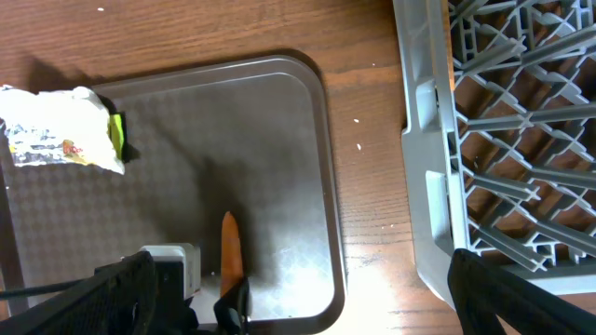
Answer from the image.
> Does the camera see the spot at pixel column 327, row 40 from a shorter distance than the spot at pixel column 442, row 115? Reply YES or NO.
NO
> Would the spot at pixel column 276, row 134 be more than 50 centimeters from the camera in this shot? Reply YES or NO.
NO
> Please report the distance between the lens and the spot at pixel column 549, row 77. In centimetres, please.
27.7 centimeters or so.
